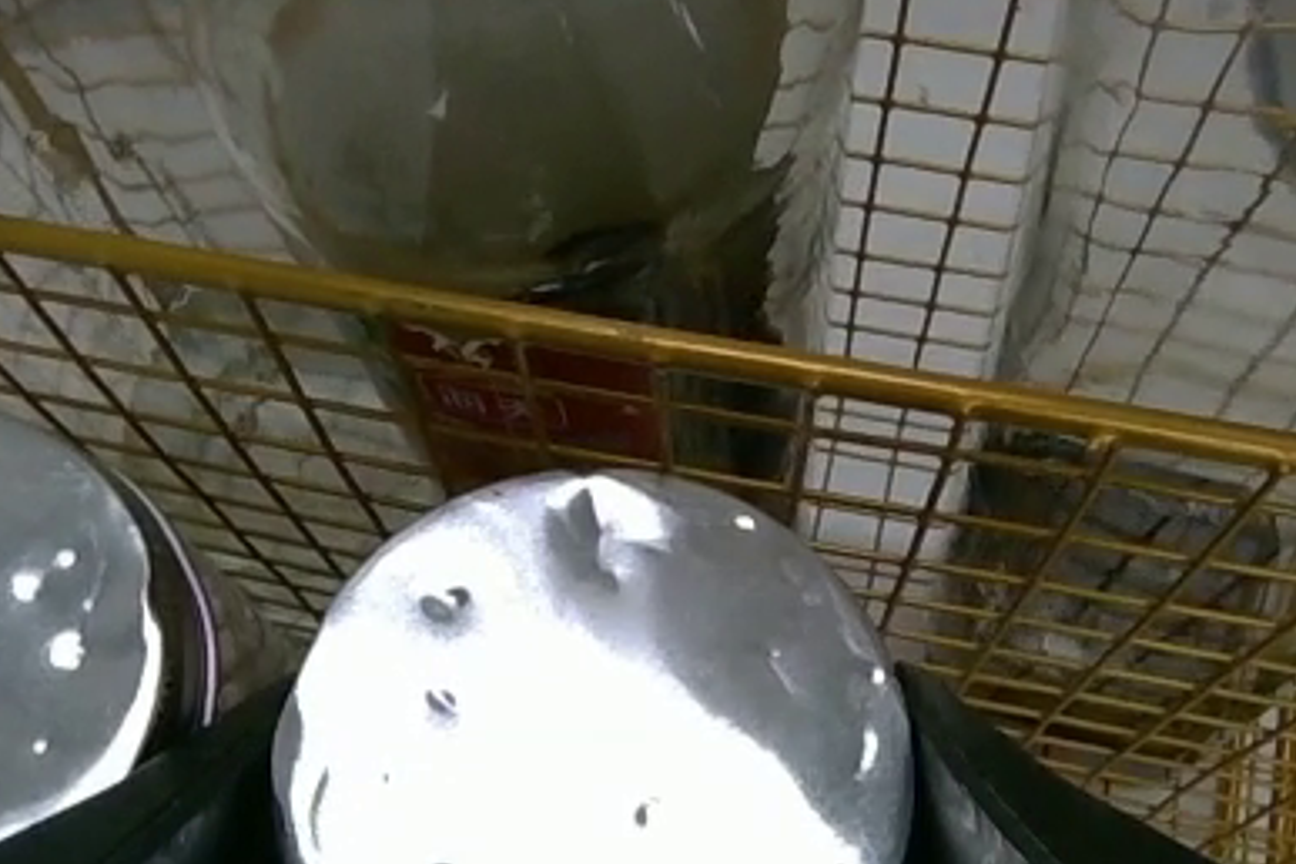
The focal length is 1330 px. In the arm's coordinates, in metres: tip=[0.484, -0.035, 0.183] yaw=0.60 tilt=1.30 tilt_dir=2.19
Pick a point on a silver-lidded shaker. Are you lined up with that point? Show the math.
Silver-lidded shaker: at (587, 785)
Spot straight below the gripper: (606, 696)
Offset right in the picture ≈ 0.003 m
Offset up in the picture ≈ -0.019 m
Picture right, in the arm's axes = (cos(yaw), sin(yaw)) = (cos(0.60), sin(0.60)) = (0.825, 0.565)
Picture up, in the arm's axes = (-sin(yaw), cos(yaw)) = (-0.565, 0.825)
Move = offset right × picture right + offset up × picture up = 0.003 × (0.825, 0.565) + (-0.019) × (-0.565, 0.825) = (0.013, -0.014) m
Goal = tip + move = (0.484, -0.035) + (0.013, -0.014) = (0.497, -0.049) m
Length of the move = √(0.013² + (-0.014)²) = 0.019 m
Lined up (within 0.02 m)? 0.019 < 0.02, so yes
